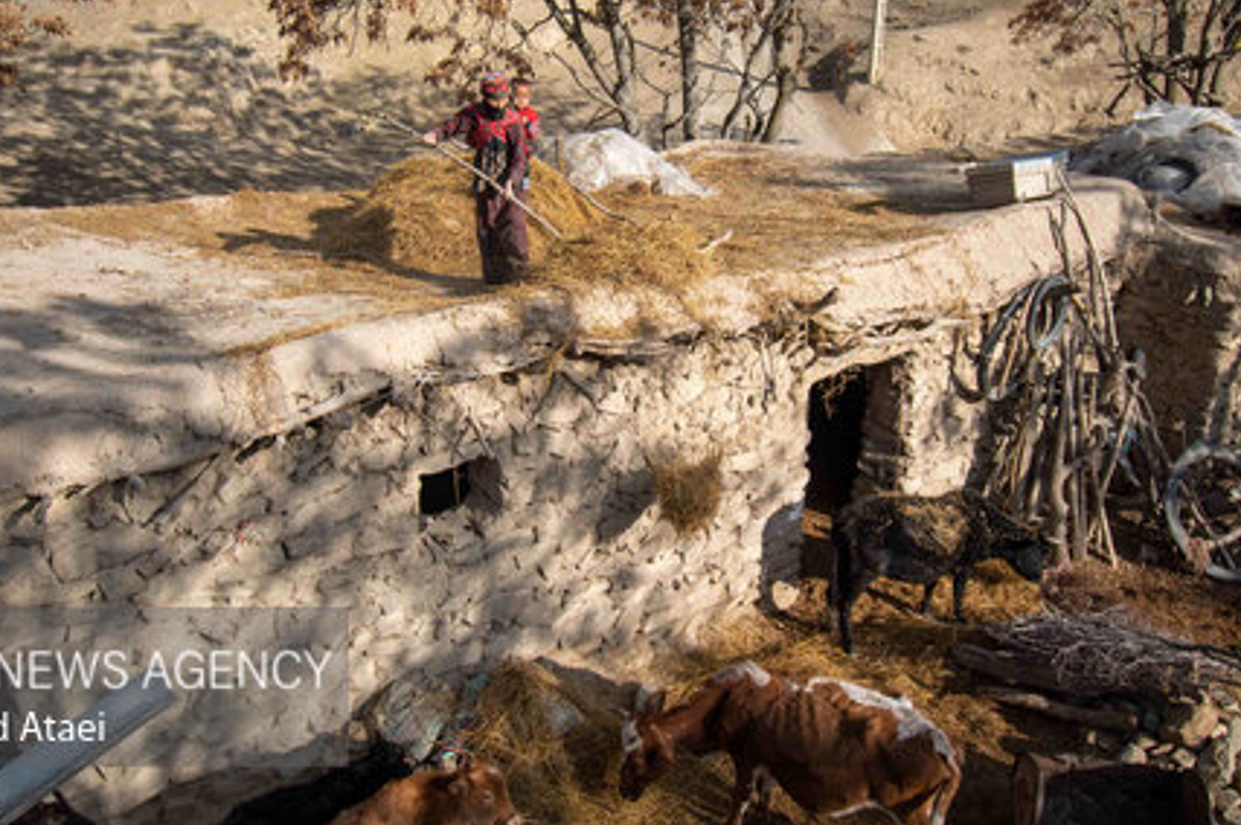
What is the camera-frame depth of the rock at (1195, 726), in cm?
618.8
